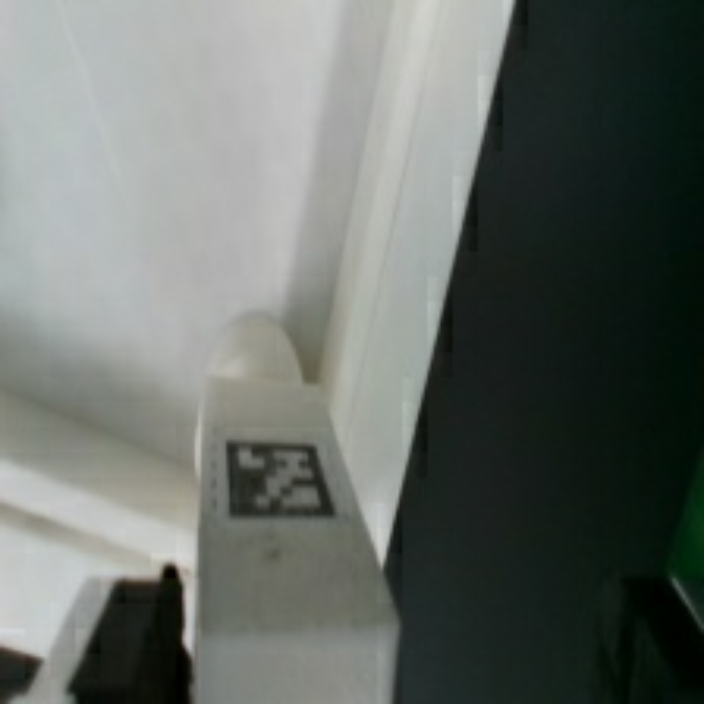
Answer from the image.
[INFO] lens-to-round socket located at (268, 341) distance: 158 millimeters
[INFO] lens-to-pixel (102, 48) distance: 142 millimeters
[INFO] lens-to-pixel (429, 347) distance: 154 millimeters
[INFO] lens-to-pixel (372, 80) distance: 160 millimeters
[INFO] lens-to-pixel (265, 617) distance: 83 millimeters
